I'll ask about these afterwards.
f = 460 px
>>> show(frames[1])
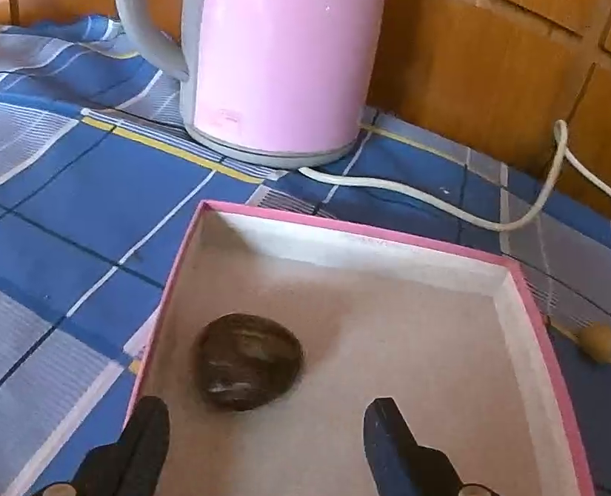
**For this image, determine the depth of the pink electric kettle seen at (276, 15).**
0.258m

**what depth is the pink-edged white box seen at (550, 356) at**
0.200m

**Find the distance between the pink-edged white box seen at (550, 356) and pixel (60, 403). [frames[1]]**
0.229m

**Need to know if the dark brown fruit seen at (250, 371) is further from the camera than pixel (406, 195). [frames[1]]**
nope

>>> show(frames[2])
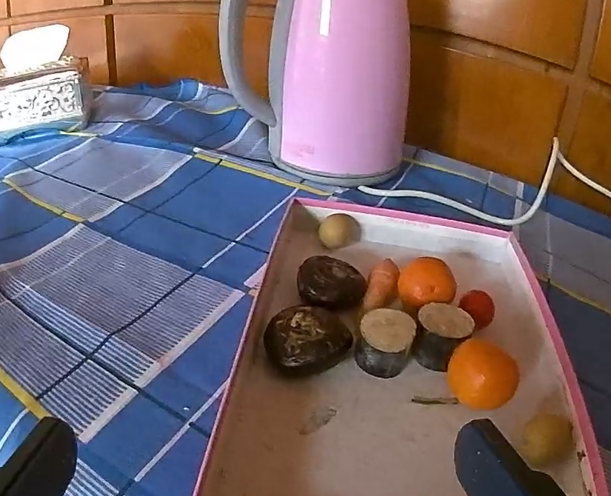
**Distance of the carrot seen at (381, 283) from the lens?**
0.294m

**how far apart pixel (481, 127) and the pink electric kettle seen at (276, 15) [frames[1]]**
0.272m

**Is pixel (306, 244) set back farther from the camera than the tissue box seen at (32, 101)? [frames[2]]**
nope

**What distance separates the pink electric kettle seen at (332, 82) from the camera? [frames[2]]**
0.399m

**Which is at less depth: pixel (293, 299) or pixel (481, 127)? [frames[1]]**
pixel (293, 299)

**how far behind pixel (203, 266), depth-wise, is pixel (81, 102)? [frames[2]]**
0.235m

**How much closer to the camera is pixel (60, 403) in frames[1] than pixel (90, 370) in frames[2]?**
0.068m

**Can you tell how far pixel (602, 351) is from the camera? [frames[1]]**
0.249m

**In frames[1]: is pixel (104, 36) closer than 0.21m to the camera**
nope

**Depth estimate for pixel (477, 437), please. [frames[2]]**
0.092m

